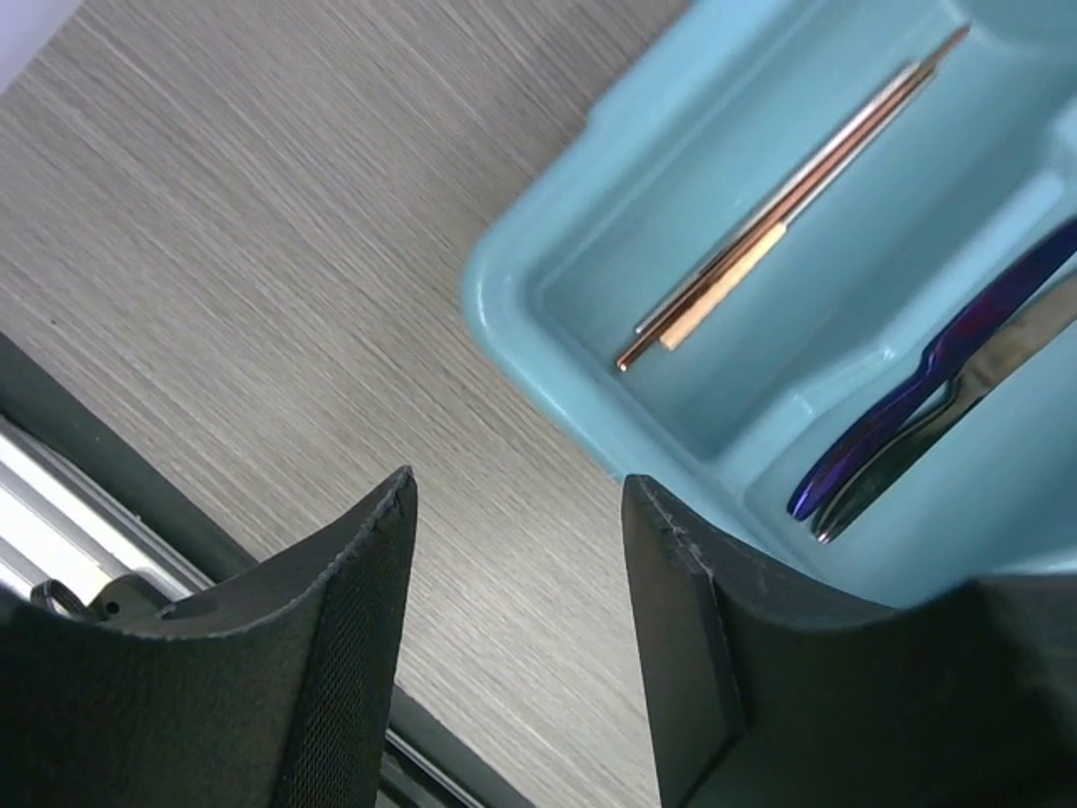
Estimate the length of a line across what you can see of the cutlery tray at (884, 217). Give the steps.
True span ≈ 18.8 cm
Opposite edges: (465, 303), (963, 303)
Span in pixels = 963 - 465 = 498 px
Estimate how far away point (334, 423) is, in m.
0.322
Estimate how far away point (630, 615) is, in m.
0.335
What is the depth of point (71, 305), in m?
0.314
